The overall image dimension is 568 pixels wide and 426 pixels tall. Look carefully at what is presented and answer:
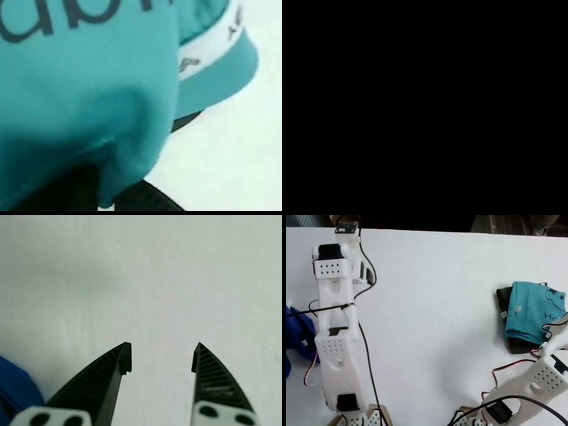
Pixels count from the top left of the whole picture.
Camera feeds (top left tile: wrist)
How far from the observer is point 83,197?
0.387 feet

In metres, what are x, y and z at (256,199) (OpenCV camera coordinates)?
(0.046, 0.038, 0.150)

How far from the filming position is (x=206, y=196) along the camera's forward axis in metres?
0.150

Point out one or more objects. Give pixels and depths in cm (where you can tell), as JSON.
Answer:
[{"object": "teal shirt", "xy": [27, 91]}, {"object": "black shirt", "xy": [187, 121], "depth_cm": 13.9}]

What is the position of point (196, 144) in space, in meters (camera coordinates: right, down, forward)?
(0.021, 0.015, 0.142)

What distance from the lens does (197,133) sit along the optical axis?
0.462 feet

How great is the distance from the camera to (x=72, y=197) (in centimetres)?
11.2

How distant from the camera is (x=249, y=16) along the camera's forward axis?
0.128m

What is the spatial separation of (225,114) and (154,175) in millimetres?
36

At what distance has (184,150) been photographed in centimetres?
14.3

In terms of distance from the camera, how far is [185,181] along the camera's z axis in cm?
14.7

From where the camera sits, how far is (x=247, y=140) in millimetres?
142
